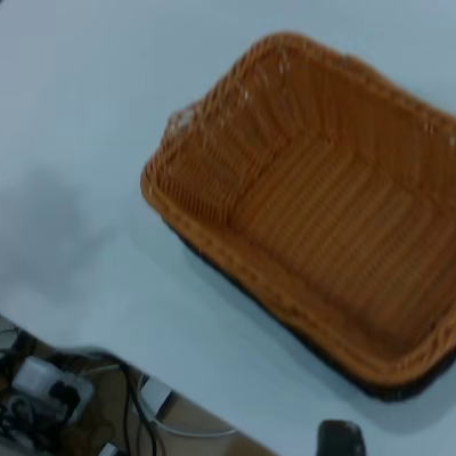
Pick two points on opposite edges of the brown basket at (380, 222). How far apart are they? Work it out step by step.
Real size: about 19.4 cm
Edges: (262, 305), (428, 106)
Apparent size = sqrt((428 - 262)^2 + (305 - 106)^2) = 259 px
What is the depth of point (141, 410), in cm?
154.0
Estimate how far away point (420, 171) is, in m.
0.572
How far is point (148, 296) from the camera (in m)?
0.672
